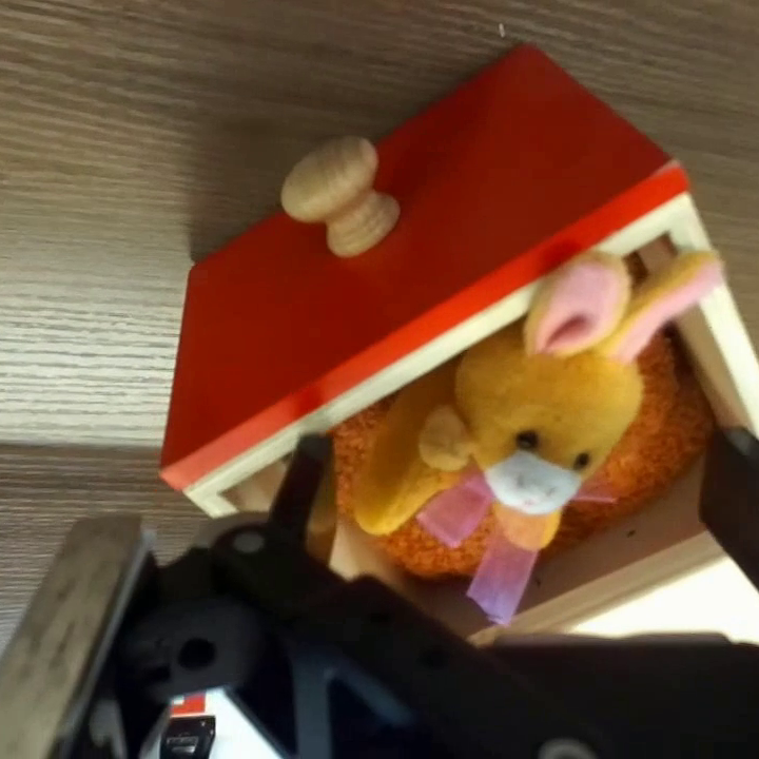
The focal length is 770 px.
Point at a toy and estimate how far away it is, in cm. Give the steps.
Position in the image: (512, 420)
Edges: (467, 351), (615, 444)
Span in the image = sqrt((615 - 467)**2 + (444 - 351)**2) = 175 px
Physical span ~ 3.5 cm
Depth = focal length * physical span / span in the image = 770 * 3.5 / 175 = 15.4 cm
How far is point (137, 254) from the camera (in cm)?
23.6
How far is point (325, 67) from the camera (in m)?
0.209
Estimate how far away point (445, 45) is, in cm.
21.0
